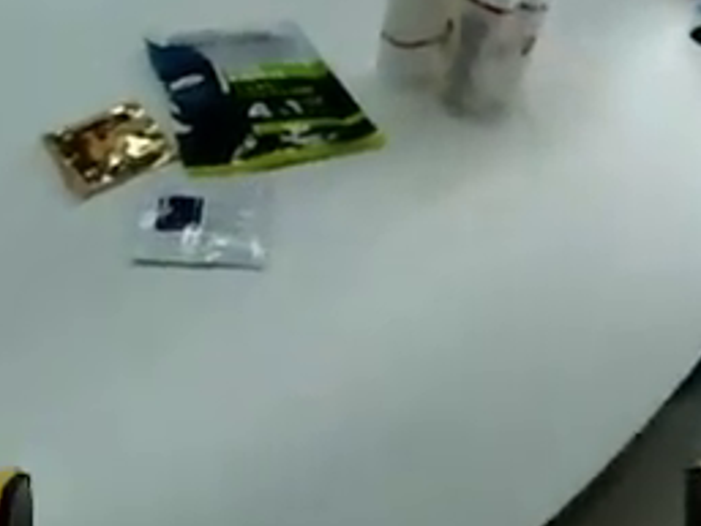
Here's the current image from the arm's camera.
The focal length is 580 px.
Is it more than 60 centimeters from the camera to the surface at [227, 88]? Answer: No.
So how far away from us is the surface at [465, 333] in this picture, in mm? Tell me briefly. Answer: The estimated depth of the surface at [465, 333] from the camera is 257 millimeters.
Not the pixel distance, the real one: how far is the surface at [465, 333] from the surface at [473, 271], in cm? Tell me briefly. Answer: The distance separating the surface at [465, 333] and the surface at [473, 271] is roughly 4.0 centimeters.
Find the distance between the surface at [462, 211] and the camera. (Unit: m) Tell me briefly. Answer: The estimated depth of the surface at [462, 211] from the camera is 0.310 meters.
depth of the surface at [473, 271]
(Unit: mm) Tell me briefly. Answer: The z-distance from the camera to the surface at [473, 271] is 284 millimeters.
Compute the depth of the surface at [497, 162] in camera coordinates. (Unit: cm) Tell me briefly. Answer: Relative to the camera, the surface at [497, 162] sits at a depth of 34.5 centimeters.
